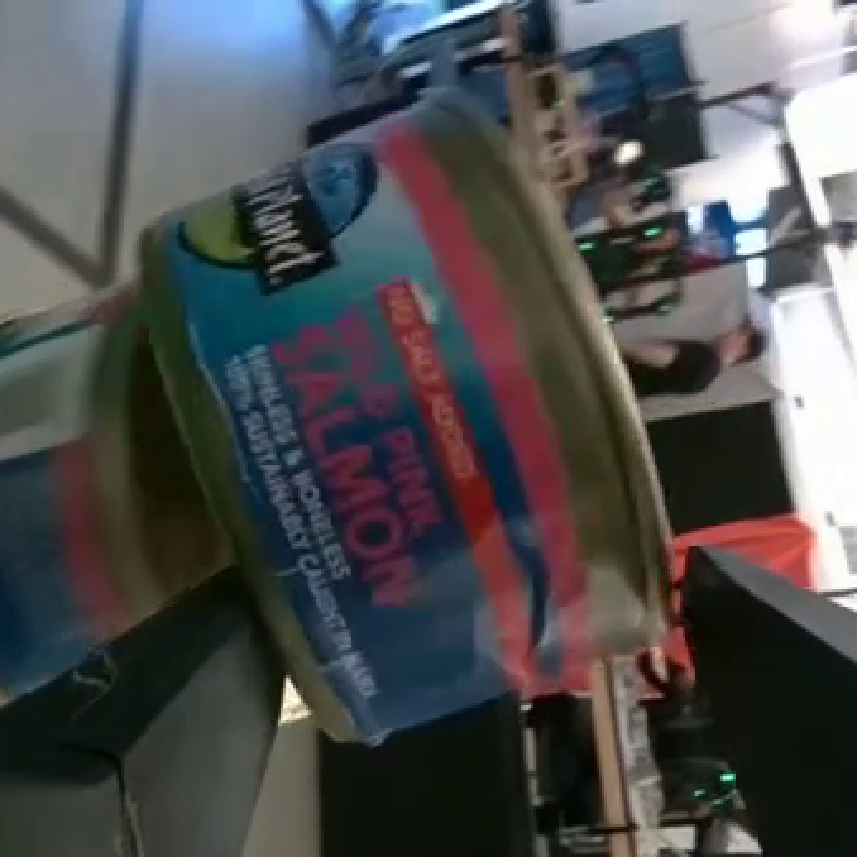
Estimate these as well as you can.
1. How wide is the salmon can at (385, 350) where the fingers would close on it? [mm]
51 mm
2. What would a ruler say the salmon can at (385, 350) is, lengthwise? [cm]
7.6 cm
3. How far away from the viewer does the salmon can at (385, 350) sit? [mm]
96 mm
